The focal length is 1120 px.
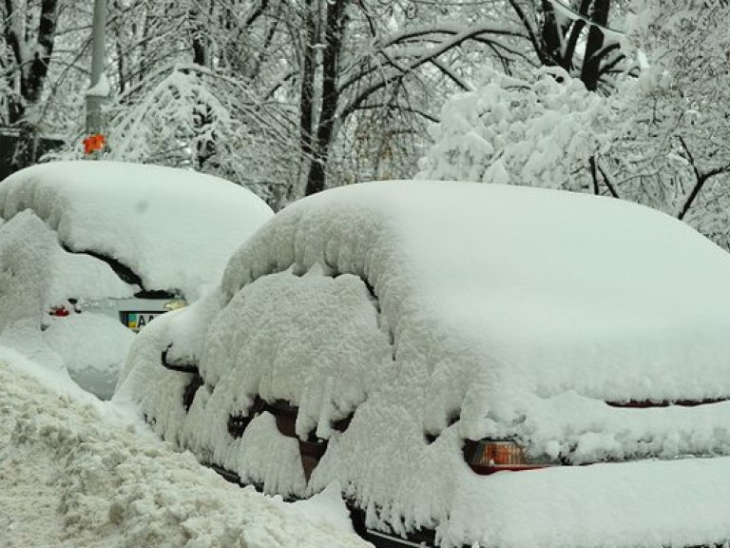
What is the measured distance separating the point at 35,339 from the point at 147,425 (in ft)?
7.06

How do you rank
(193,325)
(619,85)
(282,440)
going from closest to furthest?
(282,440) < (193,325) < (619,85)

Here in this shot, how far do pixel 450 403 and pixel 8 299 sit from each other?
5.50 metres

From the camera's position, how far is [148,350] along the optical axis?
612cm

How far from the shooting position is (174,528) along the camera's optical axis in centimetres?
393

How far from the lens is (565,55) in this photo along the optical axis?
18891 mm

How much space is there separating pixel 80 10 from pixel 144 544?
22.1m

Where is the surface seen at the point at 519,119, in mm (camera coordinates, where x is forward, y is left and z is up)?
(12508, -1729, 1729)

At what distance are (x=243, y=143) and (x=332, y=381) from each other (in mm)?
14171

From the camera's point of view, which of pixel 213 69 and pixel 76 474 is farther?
pixel 213 69

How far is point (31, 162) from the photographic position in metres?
21.0

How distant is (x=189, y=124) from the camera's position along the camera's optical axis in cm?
1738

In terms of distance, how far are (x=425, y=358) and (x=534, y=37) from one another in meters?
16.0

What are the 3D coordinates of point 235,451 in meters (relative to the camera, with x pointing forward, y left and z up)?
(5.07, 0.59, -0.80)

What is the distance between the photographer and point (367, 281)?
4484 millimetres

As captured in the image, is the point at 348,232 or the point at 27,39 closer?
the point at 348,232

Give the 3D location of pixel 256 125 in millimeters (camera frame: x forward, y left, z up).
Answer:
(18234, 1776, 2427)

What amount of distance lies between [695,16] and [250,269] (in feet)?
20.3

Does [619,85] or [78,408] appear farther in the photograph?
[619,85]

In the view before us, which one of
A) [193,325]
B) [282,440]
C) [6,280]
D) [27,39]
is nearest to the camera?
[282,440]

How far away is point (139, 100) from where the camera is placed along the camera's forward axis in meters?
17.8

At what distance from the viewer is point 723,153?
11414 millimetres

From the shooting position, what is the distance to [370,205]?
466 centimetres
